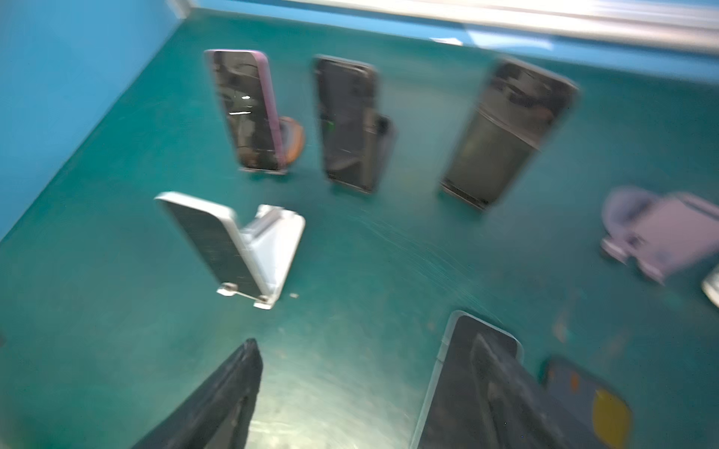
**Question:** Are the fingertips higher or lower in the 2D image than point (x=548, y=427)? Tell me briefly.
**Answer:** In the 2D image, the fingertips appear higher than point (x=548, y=427).

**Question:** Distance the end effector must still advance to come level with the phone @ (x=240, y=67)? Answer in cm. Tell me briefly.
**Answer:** Around 27.0 cm to go.

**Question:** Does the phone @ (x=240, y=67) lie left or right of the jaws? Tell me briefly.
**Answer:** From what I can see, left.

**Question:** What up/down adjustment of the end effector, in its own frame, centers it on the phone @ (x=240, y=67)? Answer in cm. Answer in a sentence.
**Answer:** You'd move 10.2 cm up.

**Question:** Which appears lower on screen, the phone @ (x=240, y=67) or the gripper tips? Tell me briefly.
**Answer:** The gripper tips are lower in the picture.

